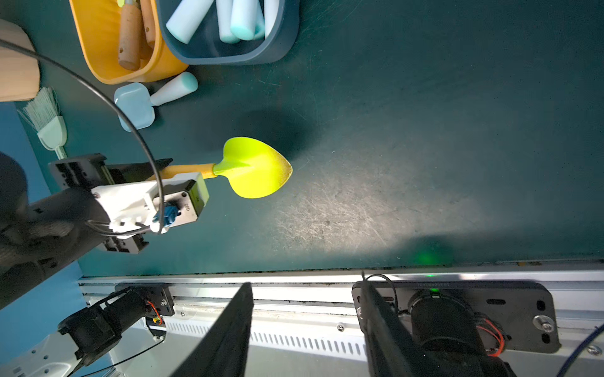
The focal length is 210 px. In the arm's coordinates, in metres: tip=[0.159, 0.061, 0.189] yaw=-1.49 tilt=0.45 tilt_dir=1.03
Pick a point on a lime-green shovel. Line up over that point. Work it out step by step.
Lime-green shovel: at (258, 168)
Spot straight below the gripper: (362, 192)
Offset right in the image ≈ -0.105 m
Offset up in the image ≈ 0.032 m
Image right, in the arm's axes = (cos(yaw), sin(yaw)) = (cos(-1.49), sin(-1.49)) = (0.081, -0.997)
Image up, in the arm's axes = (-sin(yaw), cos(yaw)) = (0.997, 0.081)
Move = offset right * image right + offset up * image up = -0.105 * (0.081, -0.997) + 0.032 * (0.997, 0.081) = (0.023, 0.107) m
Target = tip + move = (0.159, 0.061) + (0.023, 0.107) = (0.182, 0.168) m
Length of the move = sqrt(0.023^2 + 0.107^2) = 0.109 m
Lined up before the move (within 0.02 m)? 0.109 >= 0.02, so no
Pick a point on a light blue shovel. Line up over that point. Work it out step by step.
Light blue shovel: at (137, 104)
Spot straight below the gripper: (362, 192)
Offset right in the image ≈ -0.381 m
Offset up in the image ≈ 0.110 m
Image right, in the arm's axes = (cos(yaw), sin(yaw)) = (cos(-1.49), sin(-1.49)) = (0.081, -0.997)
Image up, in the arm's axes = (-sin(yaw), cos(yaw)) = (0.997, 0.081)
Move = offset right * image right + offset up * image up = -0.381 * (0.081, -0.997) + 0.110 * (0.997, 0.081) = (0.079, 0.389) m
Target = tip + move = (0.159, 0.061) + (0.079, 0.389) = (0.238, 0.450) m
Length of the move = sqrt(0.079^2 + 0.389^2) = 0.397 m
Lined up before the move (within 0.02 m)? 0.397 >= 0.02, so no
